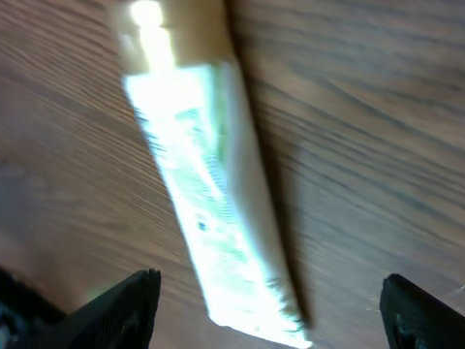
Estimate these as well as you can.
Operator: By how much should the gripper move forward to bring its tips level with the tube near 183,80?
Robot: About 6.0 cm
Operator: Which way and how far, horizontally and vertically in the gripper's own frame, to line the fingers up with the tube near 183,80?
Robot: 3.6 cm left / 5.2 cm up
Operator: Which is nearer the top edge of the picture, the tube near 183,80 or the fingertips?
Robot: The tube near 183,80
